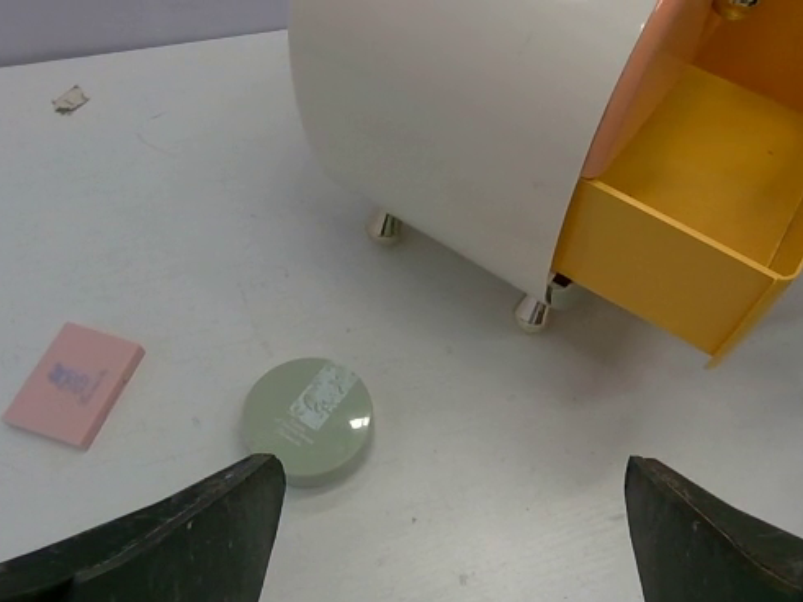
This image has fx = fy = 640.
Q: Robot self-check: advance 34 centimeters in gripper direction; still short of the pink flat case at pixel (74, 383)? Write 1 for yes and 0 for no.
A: 0
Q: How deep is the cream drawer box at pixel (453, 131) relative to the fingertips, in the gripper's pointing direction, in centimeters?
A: Approximately 19.1 centimeters.
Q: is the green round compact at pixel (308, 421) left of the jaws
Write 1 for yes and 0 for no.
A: 1
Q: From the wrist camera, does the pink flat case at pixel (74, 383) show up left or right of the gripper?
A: It's left for the pink flat case at pixel (74, 383).
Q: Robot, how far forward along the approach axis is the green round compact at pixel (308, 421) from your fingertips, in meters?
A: 0.145 meters along the approach axis.
